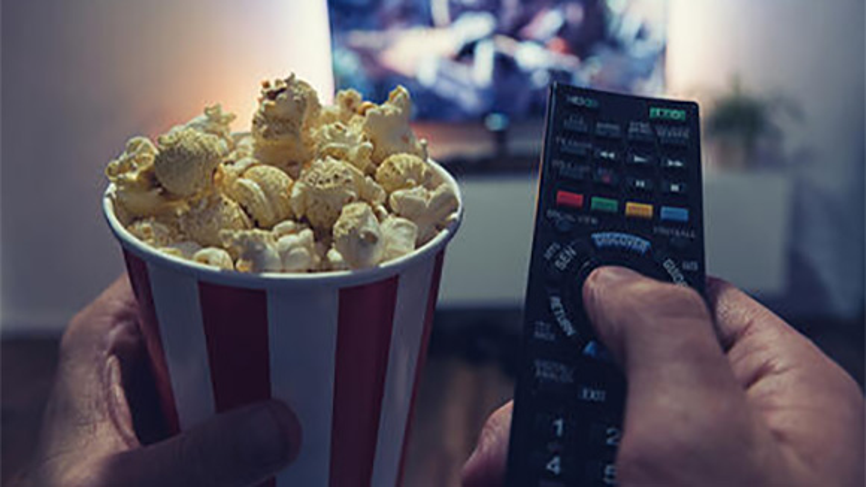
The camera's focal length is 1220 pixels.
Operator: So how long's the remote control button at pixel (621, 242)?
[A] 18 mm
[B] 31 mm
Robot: A
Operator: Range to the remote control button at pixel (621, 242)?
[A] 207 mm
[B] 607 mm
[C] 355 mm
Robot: C
